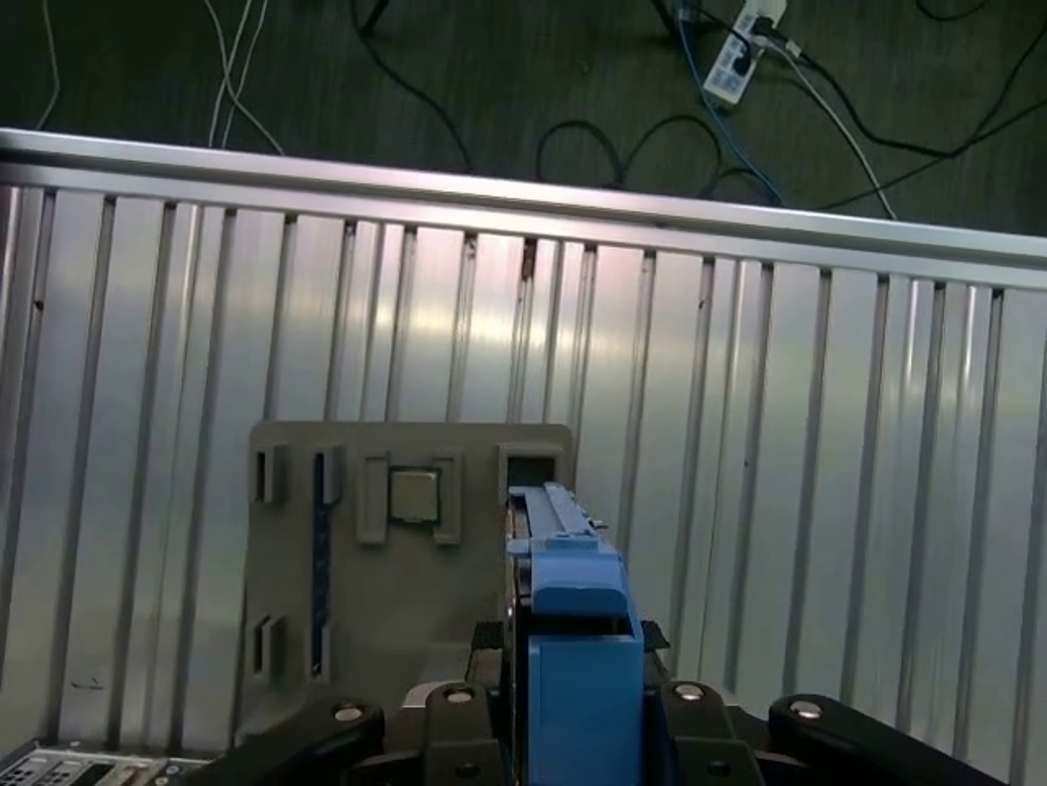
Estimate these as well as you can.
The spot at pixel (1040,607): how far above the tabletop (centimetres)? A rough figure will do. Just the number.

0

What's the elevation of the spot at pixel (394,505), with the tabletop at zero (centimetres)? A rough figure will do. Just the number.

2

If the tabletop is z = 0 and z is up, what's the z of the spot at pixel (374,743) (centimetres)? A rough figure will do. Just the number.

32

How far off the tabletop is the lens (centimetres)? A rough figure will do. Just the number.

43

